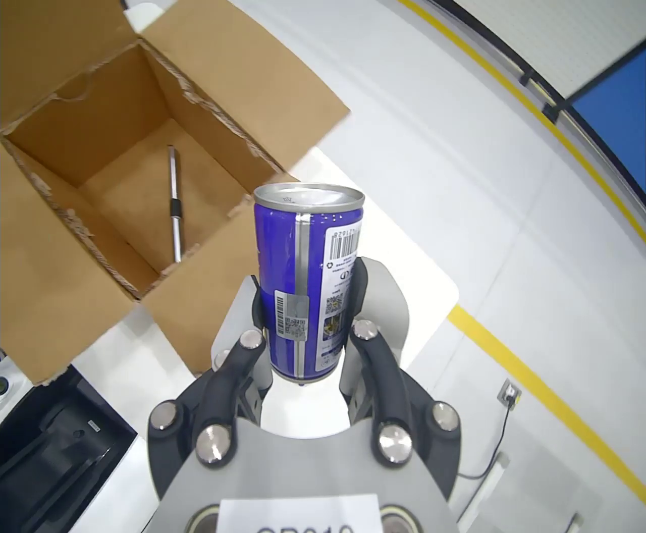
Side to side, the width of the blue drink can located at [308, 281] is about 3.8 centimetres.
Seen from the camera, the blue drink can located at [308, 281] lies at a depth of 9.2 centimetres.
